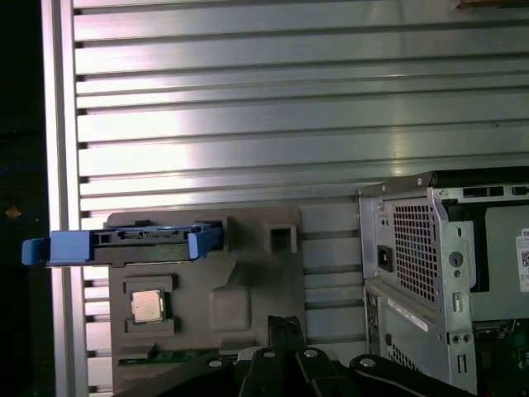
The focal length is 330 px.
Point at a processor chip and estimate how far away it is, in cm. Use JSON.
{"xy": [147, 305], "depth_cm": 35.1}
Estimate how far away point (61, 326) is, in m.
0.368
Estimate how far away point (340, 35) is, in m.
0.382
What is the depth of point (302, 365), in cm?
10.4
